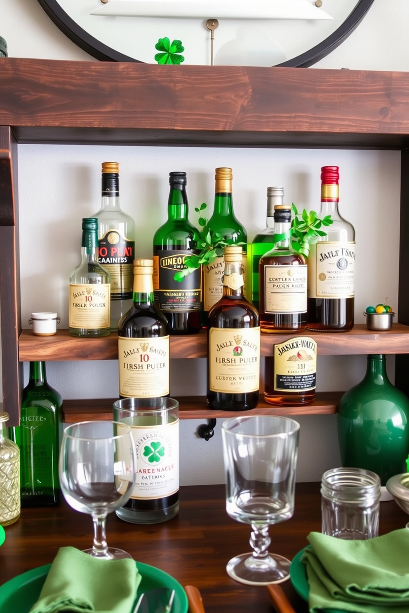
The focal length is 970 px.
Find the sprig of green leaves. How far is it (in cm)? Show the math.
Pixel: (204, 246)
Edges: (182, 280), (206, 205)
Apparent size = √((206 − 182)² + (280 − 205)²) = 79 px
Physical size ≈ 12.9 cm
Depth = focal length × physical size ÷ apparent size = 970 × 12.9 ÷ 79 = 158.4 cm
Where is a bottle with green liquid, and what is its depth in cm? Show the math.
Pixel: (39, 440)
Edges: (38, 361), (39, 505)
Apparent size = √((39 − 38)² + (505 − 361)²) = 144 px
Physical size ≈ 23.6 cm
Depth = focal length × physical size ÷ apparent size = 970 × 23.6 ÷ 144 = 159.0 cm
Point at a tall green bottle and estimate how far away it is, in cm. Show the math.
Pixel: (173, 262)
Edges: (173, 173), (180, 333)
Apparent size = √((180 − 173)² + (333 − 173)²) = 160 px
Physical size ≈ 26.7 cm
Depth = focal length × physical size ÷ apparent size = 970 × 26.7 ÷ 160 = 161.9 cm
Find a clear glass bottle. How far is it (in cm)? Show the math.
Pixel: (115, 242)
Edges: (109, 162), (116, 330)
Apparent size = √((116 − 109)² + (330 − 162)²) = 168 px
Physical size ≈ 28.3 cm
Depth = focal length × physical size ÷ apparent size = 970 × 28.3 ÷ 168 = 163.4 cm
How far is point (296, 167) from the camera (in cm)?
173.2
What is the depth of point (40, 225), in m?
1.678
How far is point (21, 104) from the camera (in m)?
1.480
